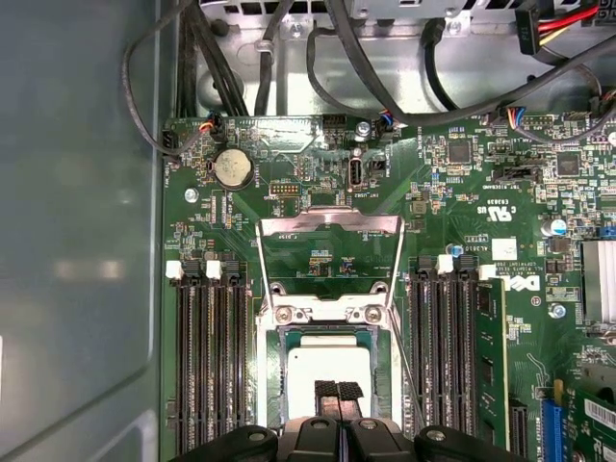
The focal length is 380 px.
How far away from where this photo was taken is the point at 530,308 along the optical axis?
0.200 m

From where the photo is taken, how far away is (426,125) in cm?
20.7

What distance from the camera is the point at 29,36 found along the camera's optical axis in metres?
0.114

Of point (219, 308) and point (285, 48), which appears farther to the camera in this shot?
point (285, 48)

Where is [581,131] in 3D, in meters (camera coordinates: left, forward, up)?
(-0.149, 0.205, 0.057)

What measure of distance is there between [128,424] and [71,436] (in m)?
0.043

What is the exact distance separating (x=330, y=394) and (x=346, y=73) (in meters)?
0.178

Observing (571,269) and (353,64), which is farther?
(571,269)

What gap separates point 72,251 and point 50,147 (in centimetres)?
3.7

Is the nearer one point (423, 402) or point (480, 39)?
point (423, 402)

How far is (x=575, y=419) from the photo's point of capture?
17.6 cm

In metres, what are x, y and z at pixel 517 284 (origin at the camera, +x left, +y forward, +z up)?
(-0.111, 0.201, -0.026)

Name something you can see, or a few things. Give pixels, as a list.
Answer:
- cpu cover [332, 226]

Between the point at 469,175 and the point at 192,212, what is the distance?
152 mm

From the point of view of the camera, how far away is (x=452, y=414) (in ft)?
0.644

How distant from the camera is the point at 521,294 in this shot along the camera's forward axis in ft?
0.658

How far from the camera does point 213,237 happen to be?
0.681 feet

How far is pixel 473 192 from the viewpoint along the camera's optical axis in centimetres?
20.5
